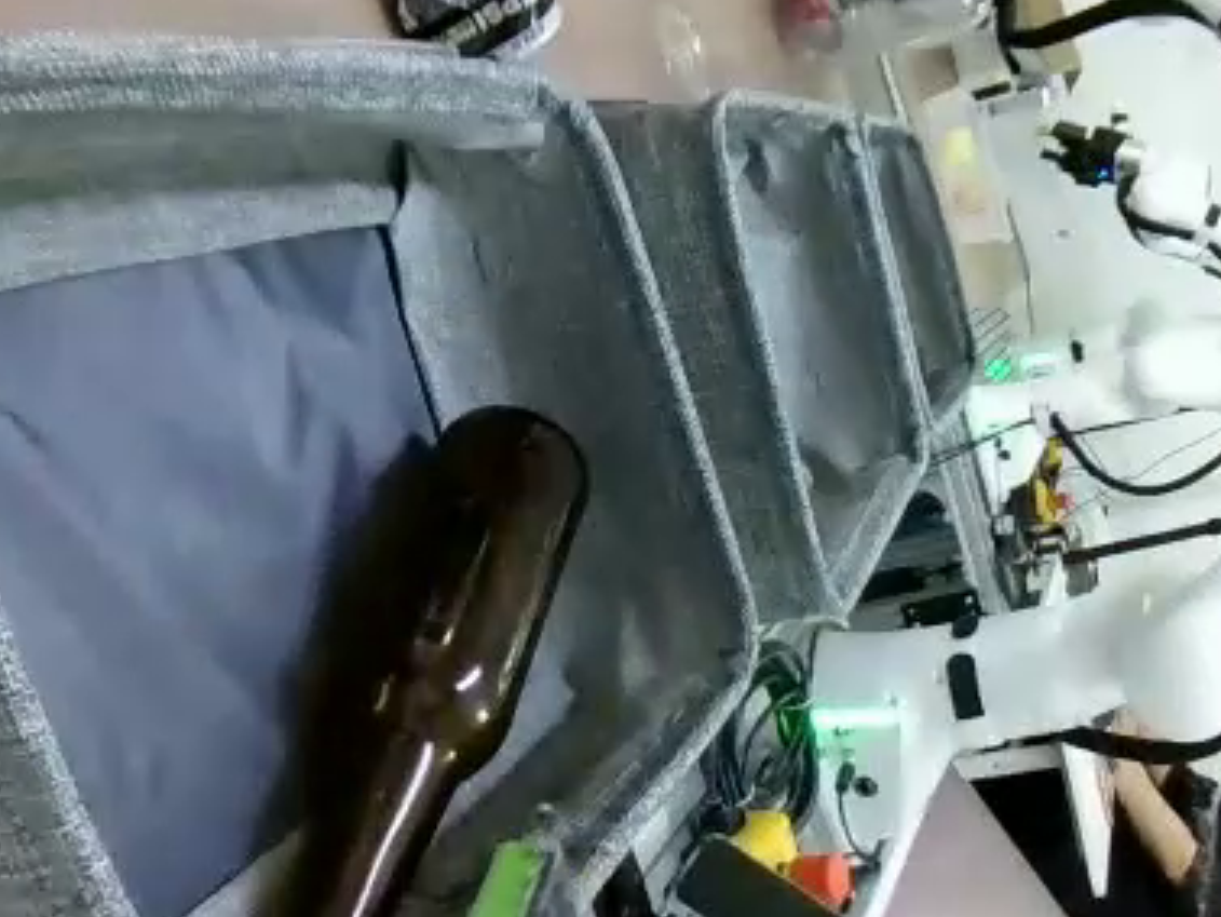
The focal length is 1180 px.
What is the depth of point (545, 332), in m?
0.427
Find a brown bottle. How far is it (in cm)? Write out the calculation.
Pixel: (500, 490)
Endpoints: (367, 680), (499, 740)
Size in pixels = √((499 - 367)² + (740 - 680)²) = 145 px
Physical size ≈ 4.3 cm
Depth = focal length × physical size / size in pixels = 1180 × 4.3 / 145 = 35.0 cm
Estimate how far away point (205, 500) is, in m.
0.305
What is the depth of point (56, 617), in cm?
25.3
